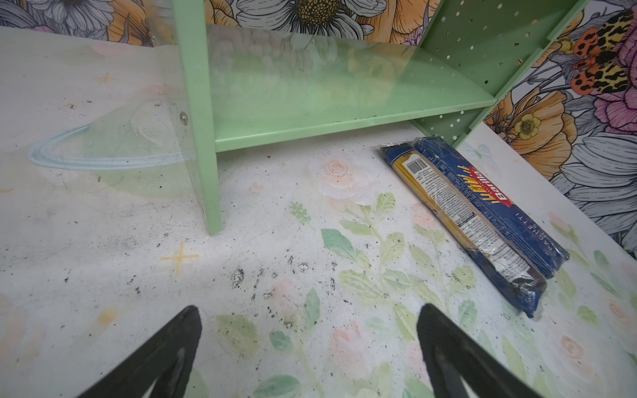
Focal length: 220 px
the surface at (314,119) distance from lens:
7.9 inches.
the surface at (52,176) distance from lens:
9.4 inches.
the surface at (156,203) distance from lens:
9.9 inches.
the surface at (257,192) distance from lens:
11.7 inches.
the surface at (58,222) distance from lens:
8.4 inches.
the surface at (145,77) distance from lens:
14.9 inches.
